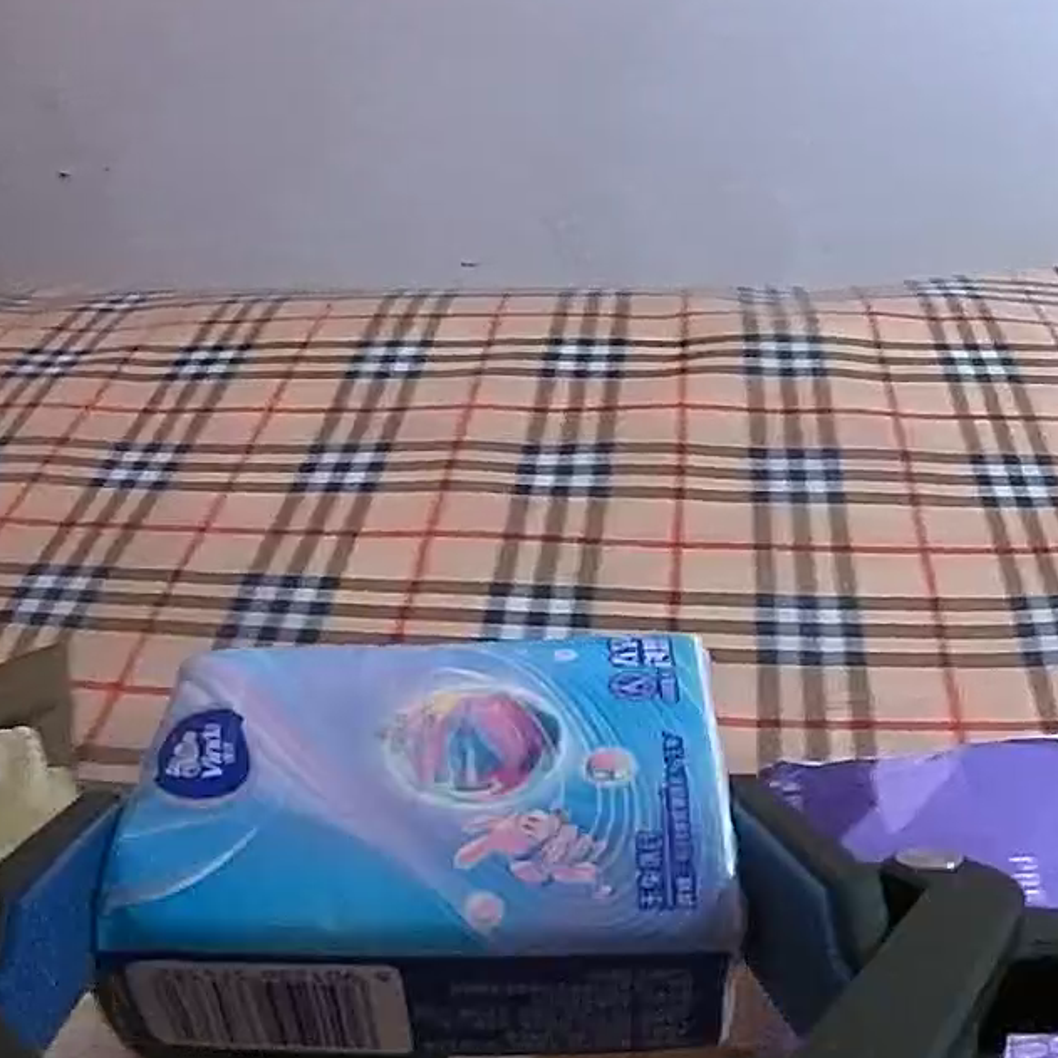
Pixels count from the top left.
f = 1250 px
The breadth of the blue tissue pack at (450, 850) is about 6.3 centimetres.
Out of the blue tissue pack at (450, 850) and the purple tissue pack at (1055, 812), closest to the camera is the blue tissue pack.
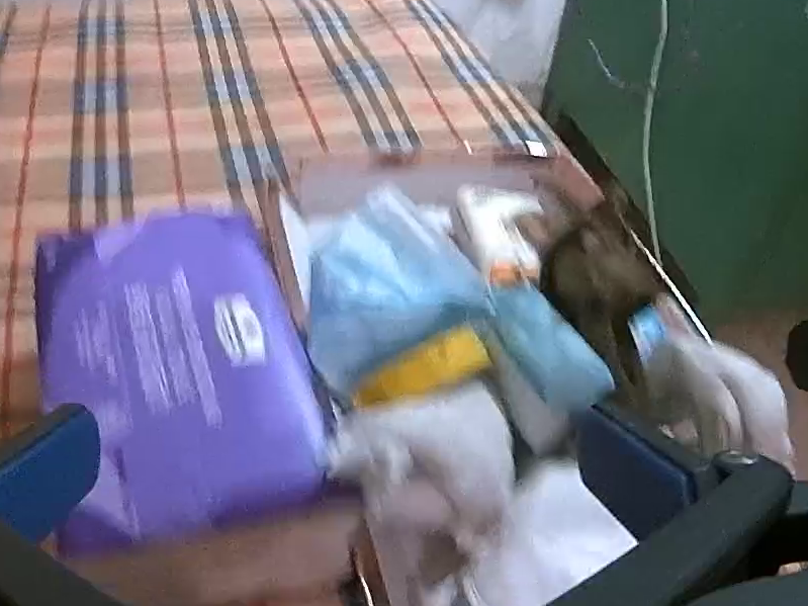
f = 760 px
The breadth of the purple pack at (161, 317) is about 9.3 centimetres.
